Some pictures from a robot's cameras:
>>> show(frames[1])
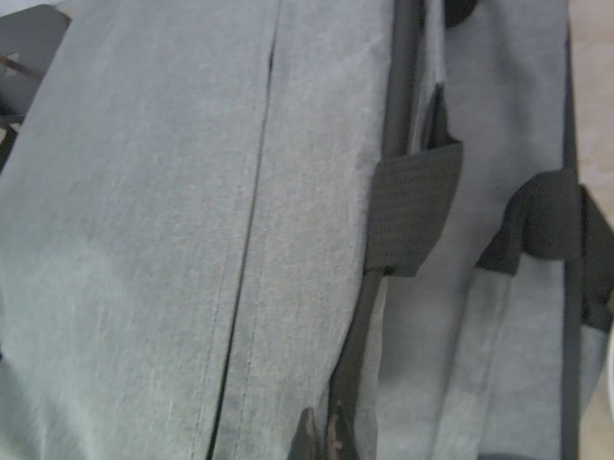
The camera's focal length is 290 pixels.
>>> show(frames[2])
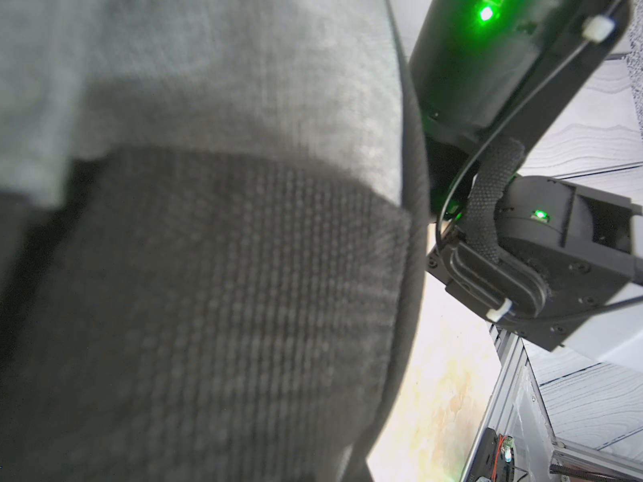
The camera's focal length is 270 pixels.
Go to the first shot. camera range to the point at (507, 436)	5.2 inches
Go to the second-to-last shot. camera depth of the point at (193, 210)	5.2 inches
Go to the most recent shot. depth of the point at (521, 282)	4.6 inches
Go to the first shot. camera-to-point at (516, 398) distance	5.2 inches
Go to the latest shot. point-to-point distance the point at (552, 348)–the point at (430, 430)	10.9 inches
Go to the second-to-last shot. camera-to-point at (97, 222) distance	6.0 inches
